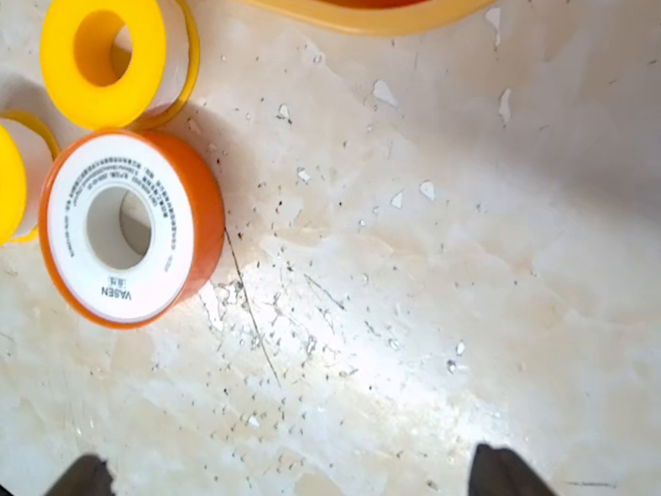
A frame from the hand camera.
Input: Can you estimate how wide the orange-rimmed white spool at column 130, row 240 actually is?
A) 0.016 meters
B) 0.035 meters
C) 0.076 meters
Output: C
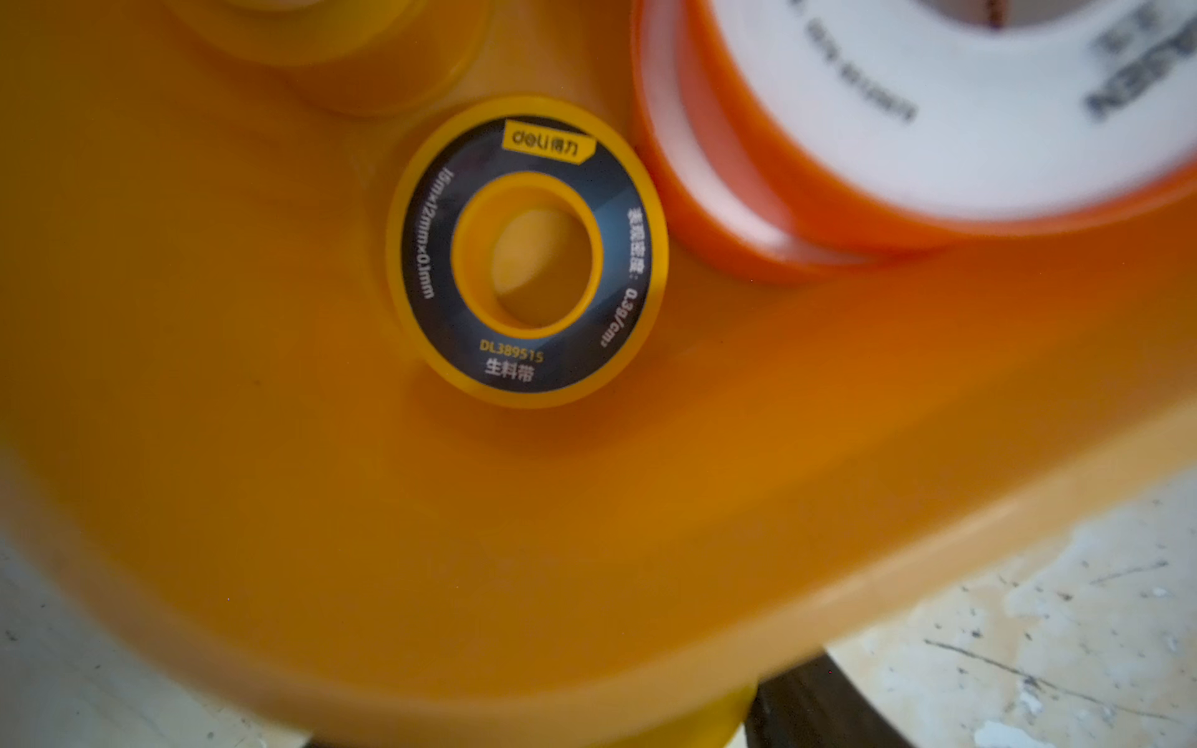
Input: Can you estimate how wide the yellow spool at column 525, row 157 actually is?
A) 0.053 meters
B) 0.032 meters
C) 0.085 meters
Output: A
